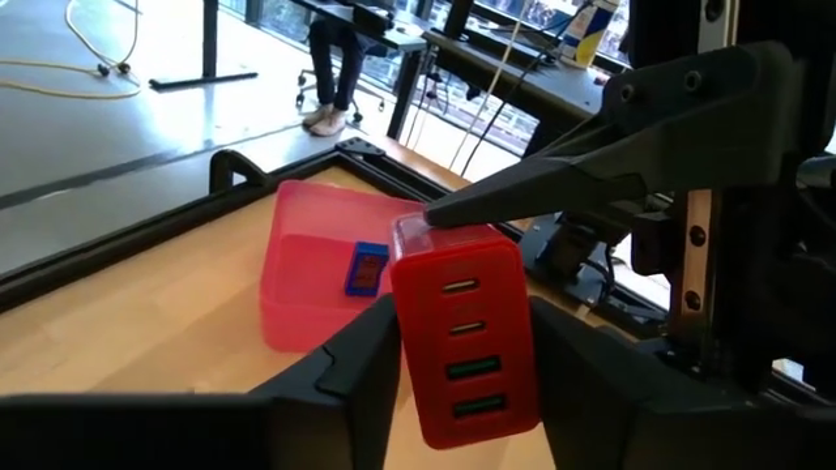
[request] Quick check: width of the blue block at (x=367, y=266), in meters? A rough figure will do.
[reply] 0.03 meters.
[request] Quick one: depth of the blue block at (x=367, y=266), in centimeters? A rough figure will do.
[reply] 42 centimeters.
